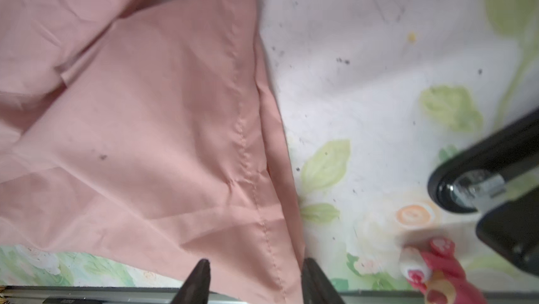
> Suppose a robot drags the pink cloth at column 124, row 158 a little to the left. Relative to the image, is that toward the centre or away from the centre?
away from the centre
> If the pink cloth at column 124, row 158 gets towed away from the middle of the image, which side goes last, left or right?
right
